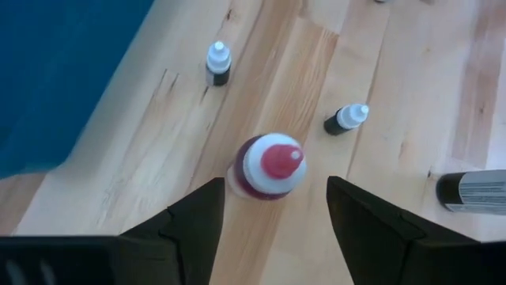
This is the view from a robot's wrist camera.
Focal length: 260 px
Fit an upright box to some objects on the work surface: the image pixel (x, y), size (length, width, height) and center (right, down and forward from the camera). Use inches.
- small white-capped bottle: [218, 57]; [0.7, 0.5, 1.9]; [-1.1, -2.2, 7.8] in
- small white-capped bottle: [349, 117]; [0.6, 0.5, 1.9]; [2.8, -0.7, 8.0] in

